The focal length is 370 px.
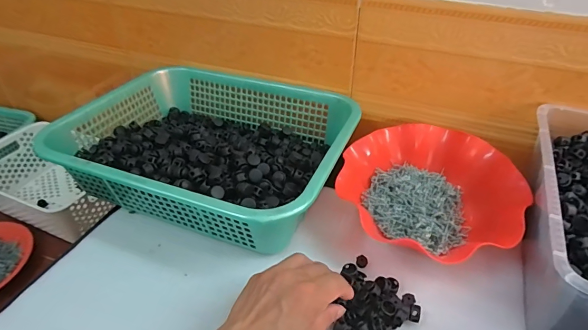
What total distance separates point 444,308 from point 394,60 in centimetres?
33.7

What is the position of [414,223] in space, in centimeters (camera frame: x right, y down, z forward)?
(15.3, 7.5, 46.3)

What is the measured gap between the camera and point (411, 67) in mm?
528

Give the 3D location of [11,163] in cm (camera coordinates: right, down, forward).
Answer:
(-66.0, -0.4, 88.8)

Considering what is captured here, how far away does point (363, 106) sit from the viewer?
1.955ft

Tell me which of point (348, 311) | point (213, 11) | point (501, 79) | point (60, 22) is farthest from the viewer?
point (60, 22)

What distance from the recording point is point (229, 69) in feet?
2.264

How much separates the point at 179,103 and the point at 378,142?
386 mm

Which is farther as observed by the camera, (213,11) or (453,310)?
(213,11)

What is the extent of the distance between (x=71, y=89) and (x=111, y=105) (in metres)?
0.831

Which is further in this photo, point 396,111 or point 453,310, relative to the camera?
point 396,111

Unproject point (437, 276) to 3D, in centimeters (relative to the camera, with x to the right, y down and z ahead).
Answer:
(16.7, 12.9, 42.4)

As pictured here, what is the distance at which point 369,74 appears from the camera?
55.6 cm

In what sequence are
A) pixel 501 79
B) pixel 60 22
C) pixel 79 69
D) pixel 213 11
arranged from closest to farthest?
1. pixel 501 79
2. pixel 213 11
3. pixel 60 22
4. pixel 79 69

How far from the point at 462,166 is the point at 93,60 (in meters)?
1.231

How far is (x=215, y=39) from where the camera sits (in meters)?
0.656

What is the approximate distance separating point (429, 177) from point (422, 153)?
0.045 meters

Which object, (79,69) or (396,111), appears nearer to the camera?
(396,111)

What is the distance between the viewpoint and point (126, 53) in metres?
0.741

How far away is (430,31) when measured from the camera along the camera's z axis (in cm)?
49.3

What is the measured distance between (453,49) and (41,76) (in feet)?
4.070

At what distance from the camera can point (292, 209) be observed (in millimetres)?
382

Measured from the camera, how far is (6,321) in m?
0.407
